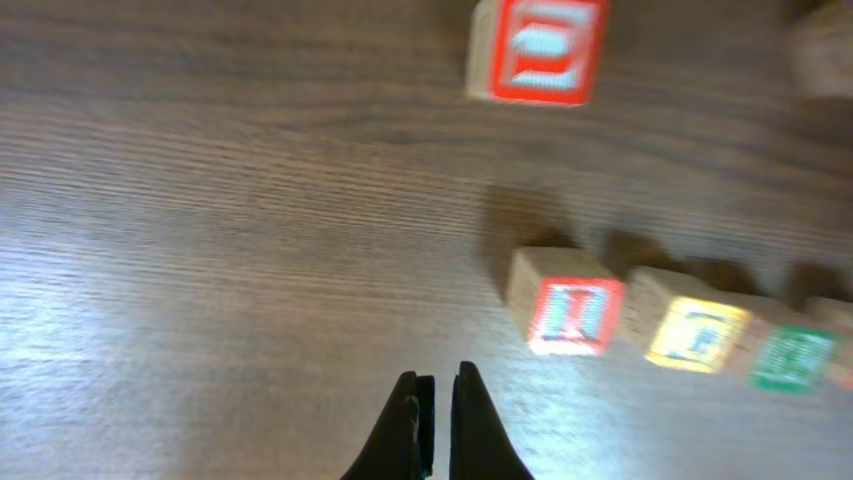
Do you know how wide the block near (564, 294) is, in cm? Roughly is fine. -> About 4 cm, judging by the image.
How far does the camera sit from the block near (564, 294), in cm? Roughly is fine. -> 15 cm, roughly.
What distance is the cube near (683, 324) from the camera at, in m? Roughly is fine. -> It's about 0.16 m away.
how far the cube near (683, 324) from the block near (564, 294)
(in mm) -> That's roughly 51 mm.
